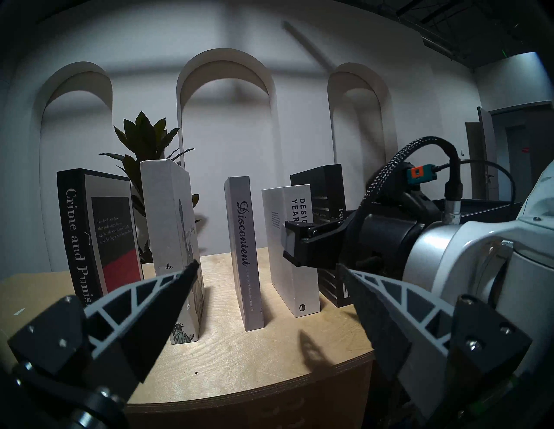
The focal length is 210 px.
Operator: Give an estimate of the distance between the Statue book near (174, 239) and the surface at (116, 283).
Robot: 14.0 cm
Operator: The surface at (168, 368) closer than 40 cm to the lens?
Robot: yes
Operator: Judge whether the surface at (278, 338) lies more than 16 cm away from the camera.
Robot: yes
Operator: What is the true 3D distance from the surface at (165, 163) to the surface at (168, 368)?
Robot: 27.1 cm
